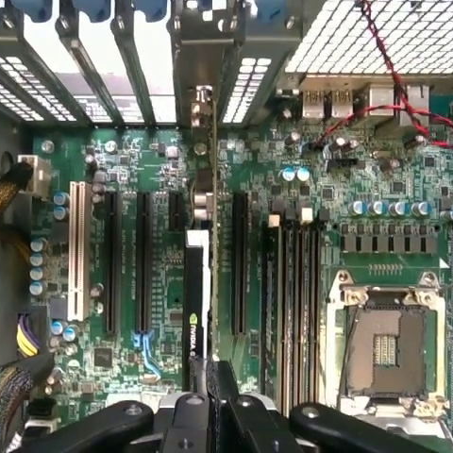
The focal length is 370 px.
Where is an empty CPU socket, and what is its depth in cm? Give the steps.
Position in the image: (385, 349)
Endpoints: (385, 307), (385, 396)
Apparent span = 396 − 307 = 89 px
Physical span ≈ 5.7 cm
Depth = focal length × physical span ÷ apparent span = 370 × 5.7 ÷ 89 = 23.7 cm
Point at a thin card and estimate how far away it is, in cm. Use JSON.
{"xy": [198, 293], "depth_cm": 16.9}
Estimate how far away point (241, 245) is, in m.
0.239
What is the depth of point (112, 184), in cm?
24.2
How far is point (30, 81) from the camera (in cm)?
17.3
